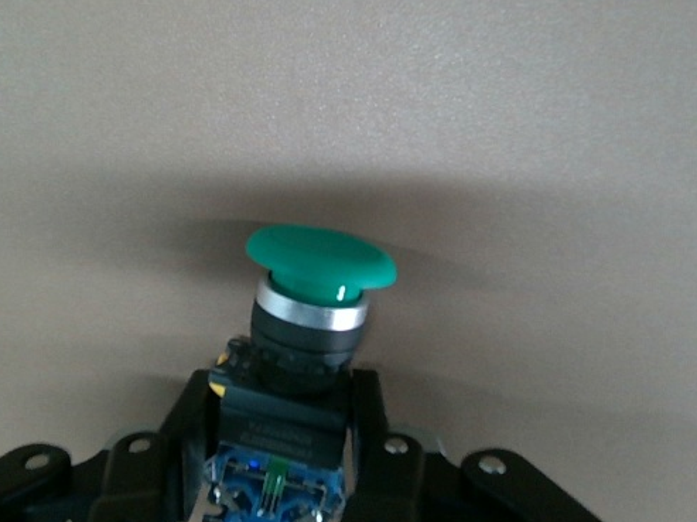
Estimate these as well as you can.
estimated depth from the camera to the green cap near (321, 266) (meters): 0.13
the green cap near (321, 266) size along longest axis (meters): 0.04
